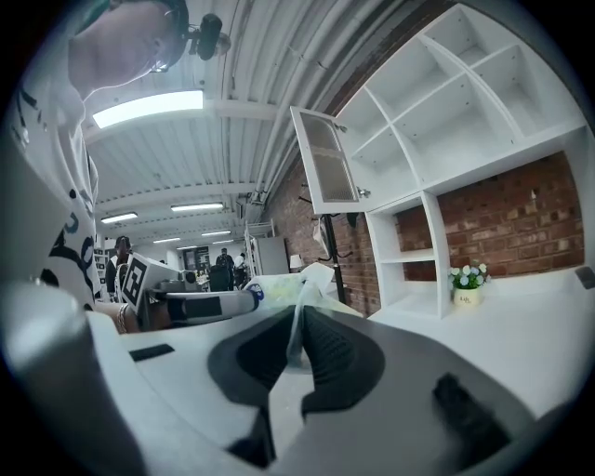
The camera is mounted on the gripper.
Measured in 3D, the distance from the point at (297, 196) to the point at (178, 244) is 15 ft.
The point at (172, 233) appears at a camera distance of 12 ft.
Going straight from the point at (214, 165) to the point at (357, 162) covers 9 ft.
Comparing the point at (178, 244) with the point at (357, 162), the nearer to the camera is the point at (357, 162).
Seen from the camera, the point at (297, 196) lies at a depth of 7 ft.
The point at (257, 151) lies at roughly 7 ft from the camera.
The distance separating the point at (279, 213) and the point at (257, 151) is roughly 4 ft.
